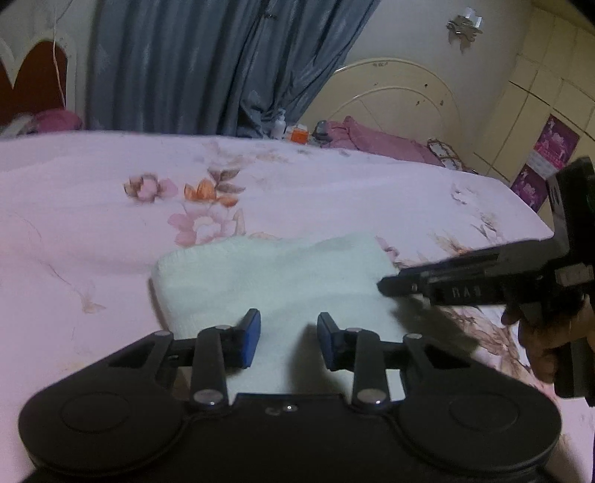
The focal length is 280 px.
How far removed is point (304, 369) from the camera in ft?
0.470

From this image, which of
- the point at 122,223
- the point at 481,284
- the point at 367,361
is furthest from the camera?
the point at 122,223

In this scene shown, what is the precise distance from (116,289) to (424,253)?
0.328m

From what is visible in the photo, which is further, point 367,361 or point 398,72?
point 398,72

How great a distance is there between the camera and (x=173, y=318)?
145 mm

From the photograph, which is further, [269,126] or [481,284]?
[269,126]

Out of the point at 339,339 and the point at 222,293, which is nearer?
the point at 339,339

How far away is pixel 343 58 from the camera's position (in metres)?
1.283

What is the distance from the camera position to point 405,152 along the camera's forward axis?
1.678 metres

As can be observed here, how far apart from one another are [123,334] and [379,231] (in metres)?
0.283

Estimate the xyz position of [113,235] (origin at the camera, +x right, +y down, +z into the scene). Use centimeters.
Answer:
(-13.9, -1.3, 18.5)

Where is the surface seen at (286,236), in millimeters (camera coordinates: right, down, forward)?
(-5, -15, 254)

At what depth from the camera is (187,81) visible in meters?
1.090

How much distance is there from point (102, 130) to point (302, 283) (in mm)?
1405

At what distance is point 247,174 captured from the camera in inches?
12.17

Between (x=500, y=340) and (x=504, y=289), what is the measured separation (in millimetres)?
169

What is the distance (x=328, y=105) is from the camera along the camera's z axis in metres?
1.502

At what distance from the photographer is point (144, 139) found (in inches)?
12.32

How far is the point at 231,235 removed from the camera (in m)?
0.231

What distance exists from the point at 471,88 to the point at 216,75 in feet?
6.873

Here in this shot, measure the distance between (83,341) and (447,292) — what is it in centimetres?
24.4

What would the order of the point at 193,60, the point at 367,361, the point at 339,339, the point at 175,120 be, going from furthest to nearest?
1. the point at 175,120
2. the point at 193,60
3. the point at 339,339
4. the point at 367,361

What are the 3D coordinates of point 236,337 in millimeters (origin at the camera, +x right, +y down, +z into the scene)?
(-23, 35, 107)
